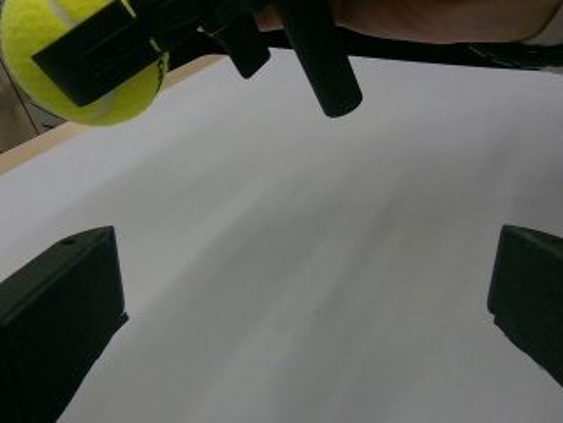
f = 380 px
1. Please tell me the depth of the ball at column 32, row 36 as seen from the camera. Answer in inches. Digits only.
5.6
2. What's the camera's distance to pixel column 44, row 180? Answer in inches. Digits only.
14.7
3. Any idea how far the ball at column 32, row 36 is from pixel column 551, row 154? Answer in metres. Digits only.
0.418
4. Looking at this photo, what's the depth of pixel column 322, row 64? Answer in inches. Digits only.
7.7
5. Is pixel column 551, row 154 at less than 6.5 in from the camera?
No.
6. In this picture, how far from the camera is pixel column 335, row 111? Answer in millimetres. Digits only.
214
